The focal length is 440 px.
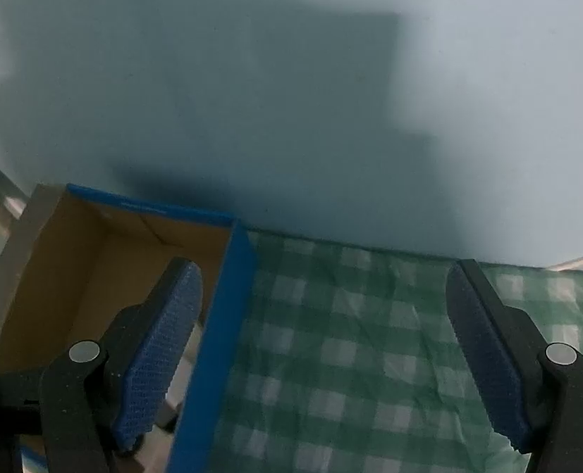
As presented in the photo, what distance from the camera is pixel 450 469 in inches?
14.63

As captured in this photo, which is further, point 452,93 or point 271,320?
point 271,320

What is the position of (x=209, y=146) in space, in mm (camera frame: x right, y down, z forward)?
(-79, -85, 408)

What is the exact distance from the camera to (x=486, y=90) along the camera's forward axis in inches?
10.12

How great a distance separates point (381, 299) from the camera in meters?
0.467

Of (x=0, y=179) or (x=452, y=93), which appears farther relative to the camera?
(x=0, y=179)

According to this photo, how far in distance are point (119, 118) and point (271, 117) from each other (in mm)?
175

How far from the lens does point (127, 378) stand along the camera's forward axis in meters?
0.073

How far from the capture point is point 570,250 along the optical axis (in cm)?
38.7

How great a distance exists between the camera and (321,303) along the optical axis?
1.566 ft

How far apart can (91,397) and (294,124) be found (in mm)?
303

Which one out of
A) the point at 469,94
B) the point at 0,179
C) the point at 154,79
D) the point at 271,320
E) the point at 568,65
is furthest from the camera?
the point at 0,179

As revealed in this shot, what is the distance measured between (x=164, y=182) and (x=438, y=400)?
1.267 ft

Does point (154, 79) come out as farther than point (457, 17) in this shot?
Yes

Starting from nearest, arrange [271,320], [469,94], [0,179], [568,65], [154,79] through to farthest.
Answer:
[568,65] < [469,94] < [154,79] < [271,320] < [0,179]

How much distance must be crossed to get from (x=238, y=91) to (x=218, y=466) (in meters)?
0.371

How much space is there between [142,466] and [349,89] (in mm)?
398

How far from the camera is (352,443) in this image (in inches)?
15.97

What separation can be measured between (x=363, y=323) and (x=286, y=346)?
0.279 feet

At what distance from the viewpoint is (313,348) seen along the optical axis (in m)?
0.456

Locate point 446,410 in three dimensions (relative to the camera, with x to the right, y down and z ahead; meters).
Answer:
(0.150, 0.182, 0.400)

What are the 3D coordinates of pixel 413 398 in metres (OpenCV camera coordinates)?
(0.119, 0.169, 0.414)

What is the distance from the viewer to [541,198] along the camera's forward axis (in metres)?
0.333
